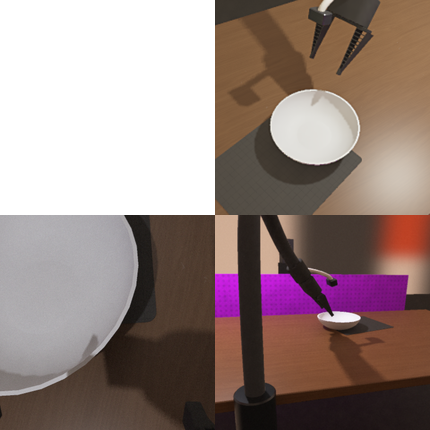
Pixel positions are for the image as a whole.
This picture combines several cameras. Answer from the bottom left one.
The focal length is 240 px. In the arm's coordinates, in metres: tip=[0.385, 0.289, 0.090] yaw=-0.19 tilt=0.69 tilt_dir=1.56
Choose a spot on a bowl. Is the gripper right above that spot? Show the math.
Bowl: at (39, 296)
Going straight down, the gripper lands at: (120, 406)
Gap right in the picture ~ -0.082 m
Gap up in the picture ~ 0.100 m
Picture right, in the arm's axes = (cos(yaw), sin(yaw)) = (cos(-0.19), sin(-0.19)) = (0.982, -0.189)
Picture up, in the arm's axes = (-sin(yaw), cos(yaw)) = (0.189, 0.982)
Move = gap right * picture right + gap up * picture up = -0.082 * (0.982, -0.189) + 0.100 * (0.189, 0.982) = (-0.062, 0.114) m
New position = tip + move = (0.385, 0.289) + (-0.062, 0.114) = (0.323, 0.403) m
Length of the move = sqrt((-0.062)**2 + 0.114**2) = 0.130 m
Lined up (within 0.02 m)? 0.130 >= 0.02, so no
